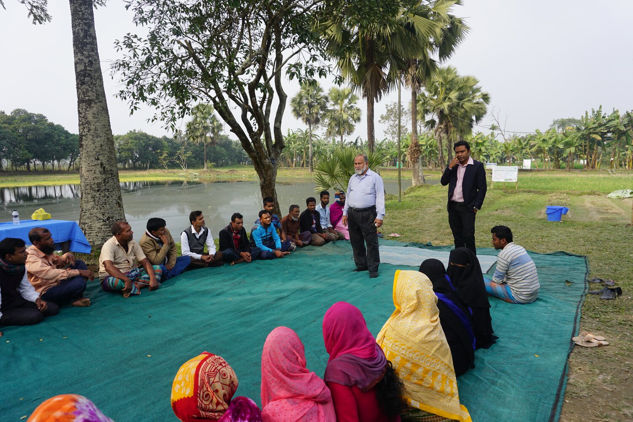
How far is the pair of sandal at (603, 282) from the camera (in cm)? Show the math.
Opposite edges: (588, 279), (615, 283)
Real size ≈ 31.7 cm
Size in pixels = √((615 - 588)² + (283 - 279)²) = 27 px
Focal length ≈ 370 px
Distance from the camera = focal length · real size / size in pixels = 370 · 31.7 / 27 = 434.4 cm
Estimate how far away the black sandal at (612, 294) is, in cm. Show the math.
Opposite edges: (601, 293), (622, 293)
Real size ≈ 21.8 cm
Size in pixels = 622 - 601 = 21 px
Distance from the camera = focal length · real size / size in pixels = 370 · 21.8 / 21 = 384.1 cm
